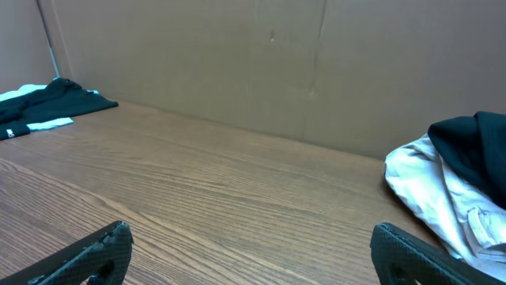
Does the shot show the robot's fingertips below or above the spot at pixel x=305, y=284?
above
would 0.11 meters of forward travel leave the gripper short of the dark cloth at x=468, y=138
yep
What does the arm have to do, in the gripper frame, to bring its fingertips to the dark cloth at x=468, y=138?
right by 31.0 centimeters / down by 7.5 centimeters / forward by 26.3 centimeters
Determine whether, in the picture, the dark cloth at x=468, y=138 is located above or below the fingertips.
above
